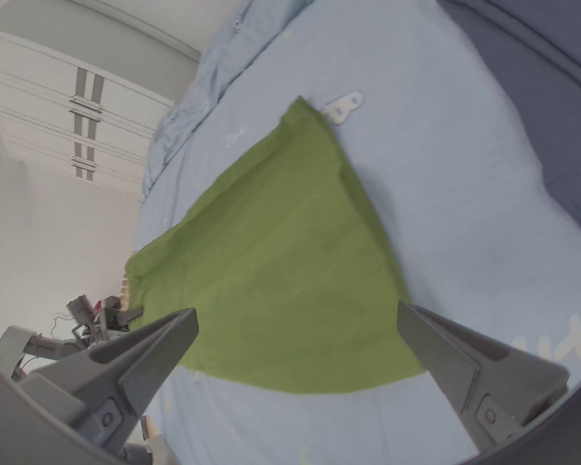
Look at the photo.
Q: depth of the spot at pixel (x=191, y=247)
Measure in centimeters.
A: Roughly 31.8 centimeters from the viewpoint.
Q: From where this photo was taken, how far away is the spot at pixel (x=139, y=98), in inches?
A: Estimated at 39.2 inches.
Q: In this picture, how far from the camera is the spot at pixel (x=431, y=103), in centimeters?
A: About 13.1 centimeters.
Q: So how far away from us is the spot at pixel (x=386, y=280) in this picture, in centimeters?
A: I'd say 13.0 centimeters.
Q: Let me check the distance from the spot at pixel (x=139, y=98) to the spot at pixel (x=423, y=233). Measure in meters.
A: My estimate is 1.548 meters.
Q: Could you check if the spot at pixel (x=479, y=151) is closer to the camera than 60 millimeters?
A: no
